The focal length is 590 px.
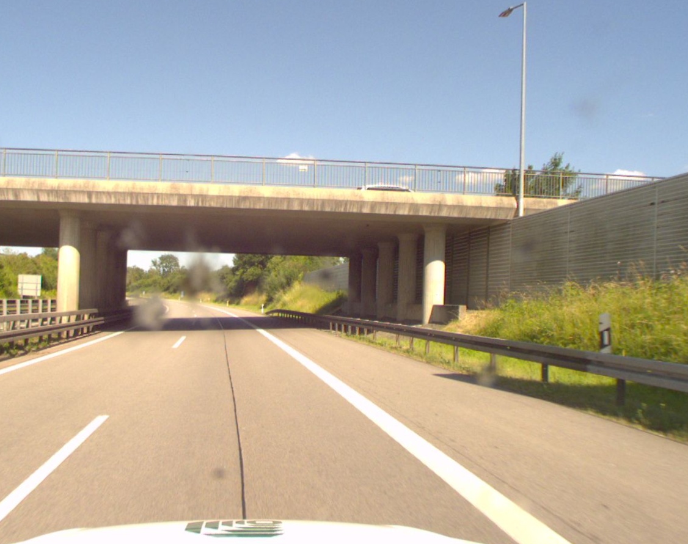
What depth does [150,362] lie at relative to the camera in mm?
14173

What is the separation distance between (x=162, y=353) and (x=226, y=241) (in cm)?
1865

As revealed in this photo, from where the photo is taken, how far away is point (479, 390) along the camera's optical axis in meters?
10.2

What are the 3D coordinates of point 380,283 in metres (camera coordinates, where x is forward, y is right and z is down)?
(35.36, 1.71, 0.69)

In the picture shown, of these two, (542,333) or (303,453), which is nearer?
(303,453)

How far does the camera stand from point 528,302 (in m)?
21.8

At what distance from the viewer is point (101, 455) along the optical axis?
5497 mm

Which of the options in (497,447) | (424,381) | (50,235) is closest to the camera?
(497,447)

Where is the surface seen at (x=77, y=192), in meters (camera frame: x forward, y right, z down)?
(22.19, -10.68, -3.19)

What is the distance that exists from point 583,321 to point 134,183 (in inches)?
645

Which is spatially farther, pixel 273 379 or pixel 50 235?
pixel 50 235

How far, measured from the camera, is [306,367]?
43.5 feet

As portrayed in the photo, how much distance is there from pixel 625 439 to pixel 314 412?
3.47m

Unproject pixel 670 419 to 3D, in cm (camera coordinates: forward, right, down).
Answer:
(831, 393, 183)

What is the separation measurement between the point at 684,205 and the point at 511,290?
9126 mm

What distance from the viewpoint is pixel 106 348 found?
1895cm

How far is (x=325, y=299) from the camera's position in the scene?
2121 inches

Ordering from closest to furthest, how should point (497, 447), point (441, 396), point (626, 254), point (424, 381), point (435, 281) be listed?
point (497, 447) < point (441, 396) < point (424, 381) < point (626, 254) < point (435, 281)

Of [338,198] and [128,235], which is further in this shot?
[128,235]

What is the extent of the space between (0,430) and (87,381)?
4427 mm

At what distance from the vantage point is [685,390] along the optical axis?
7.48 metres

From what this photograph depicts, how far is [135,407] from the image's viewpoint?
8.13 metres

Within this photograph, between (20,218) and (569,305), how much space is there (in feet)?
77.5
